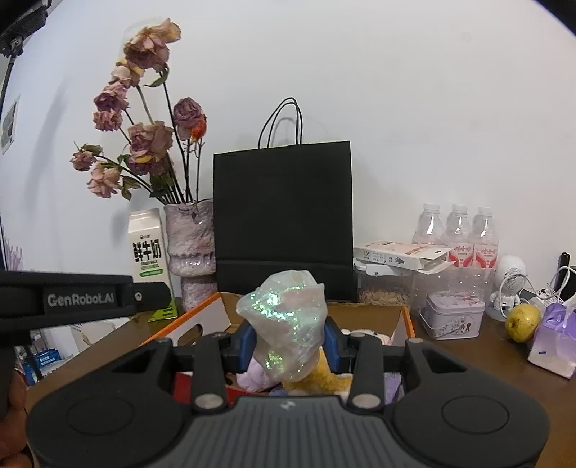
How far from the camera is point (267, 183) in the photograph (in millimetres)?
442

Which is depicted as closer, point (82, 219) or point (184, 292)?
point (184, 292)

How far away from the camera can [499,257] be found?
17.68 inches

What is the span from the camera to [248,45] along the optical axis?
479 mm

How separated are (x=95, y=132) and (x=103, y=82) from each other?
18.8cm

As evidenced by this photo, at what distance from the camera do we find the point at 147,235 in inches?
19.06

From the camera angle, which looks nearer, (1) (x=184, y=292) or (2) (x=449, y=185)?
(2) (x=449, y=185)

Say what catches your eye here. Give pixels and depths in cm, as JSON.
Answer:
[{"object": "shiny wrapper", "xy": [284, 324], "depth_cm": 12.2}]

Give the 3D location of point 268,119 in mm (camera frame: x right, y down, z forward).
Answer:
(-44, -298, 515)

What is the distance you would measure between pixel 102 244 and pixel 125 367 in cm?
88.3

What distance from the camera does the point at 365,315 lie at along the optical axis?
411 mm

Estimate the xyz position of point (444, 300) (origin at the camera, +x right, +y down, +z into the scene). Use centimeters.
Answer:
(27.4, 7.3, 41.1)

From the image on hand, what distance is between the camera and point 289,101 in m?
0.50

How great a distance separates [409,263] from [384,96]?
0.34 meters

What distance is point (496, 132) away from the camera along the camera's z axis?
1.287 ft

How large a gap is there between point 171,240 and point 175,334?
21.8cm

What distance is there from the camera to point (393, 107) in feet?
1.47

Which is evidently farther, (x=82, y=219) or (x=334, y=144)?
(x=82, y=219)
